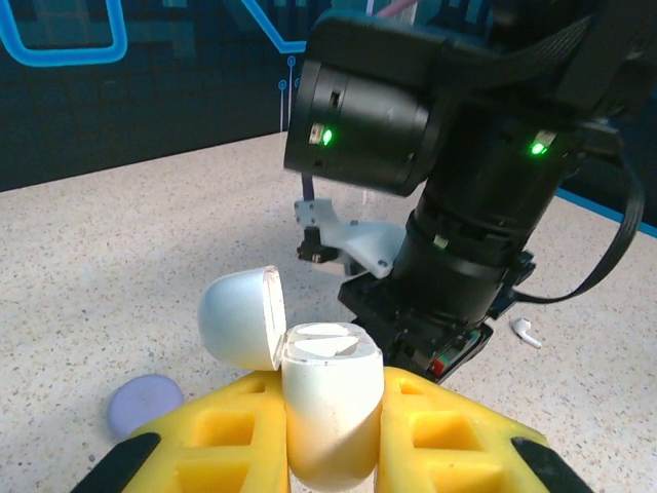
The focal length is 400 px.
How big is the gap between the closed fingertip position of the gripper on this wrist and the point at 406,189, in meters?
0.104

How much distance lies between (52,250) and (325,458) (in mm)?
453

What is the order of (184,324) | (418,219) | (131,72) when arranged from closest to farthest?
(418,219) < (184,324) < (131,72)

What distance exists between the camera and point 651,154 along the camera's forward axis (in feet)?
1.974

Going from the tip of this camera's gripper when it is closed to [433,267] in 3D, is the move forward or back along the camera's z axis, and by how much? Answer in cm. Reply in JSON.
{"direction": "forward", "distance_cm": 10.0}

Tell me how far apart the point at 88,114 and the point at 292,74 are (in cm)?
34.6

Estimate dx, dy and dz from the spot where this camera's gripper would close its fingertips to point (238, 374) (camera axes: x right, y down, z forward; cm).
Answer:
(-7.4, 6.9, 22.9)

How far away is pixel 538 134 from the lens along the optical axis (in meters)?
0.154

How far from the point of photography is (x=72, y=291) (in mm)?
374

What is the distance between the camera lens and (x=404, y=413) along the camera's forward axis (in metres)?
0.071

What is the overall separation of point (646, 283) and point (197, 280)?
1.728ft

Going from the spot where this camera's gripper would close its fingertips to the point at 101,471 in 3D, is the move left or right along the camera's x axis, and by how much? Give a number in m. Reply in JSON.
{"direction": "left", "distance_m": 0.035}

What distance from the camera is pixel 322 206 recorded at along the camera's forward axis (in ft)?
0.835

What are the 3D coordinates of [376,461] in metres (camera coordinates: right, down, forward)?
(0.009, 0.042, 0.077)

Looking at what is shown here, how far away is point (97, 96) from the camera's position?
522 millimetres

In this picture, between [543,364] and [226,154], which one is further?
[226,154]

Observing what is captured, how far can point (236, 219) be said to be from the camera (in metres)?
0.503

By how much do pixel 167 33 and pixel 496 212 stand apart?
551mm

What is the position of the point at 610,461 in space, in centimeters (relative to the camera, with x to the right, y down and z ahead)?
(20.9, 16.0, 29.3)

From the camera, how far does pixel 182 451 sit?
6.3 centimetres

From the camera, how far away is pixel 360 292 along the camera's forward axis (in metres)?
0.212

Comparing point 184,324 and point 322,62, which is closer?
point 322,62

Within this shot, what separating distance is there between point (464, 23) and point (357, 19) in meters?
0.723

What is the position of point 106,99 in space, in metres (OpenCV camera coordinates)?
(-0.298, -0.197, 0.531)

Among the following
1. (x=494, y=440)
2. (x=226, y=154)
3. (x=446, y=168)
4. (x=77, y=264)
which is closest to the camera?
(x=494, y=440)

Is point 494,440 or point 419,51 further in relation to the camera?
point 419,51

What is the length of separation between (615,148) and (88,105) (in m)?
0.580
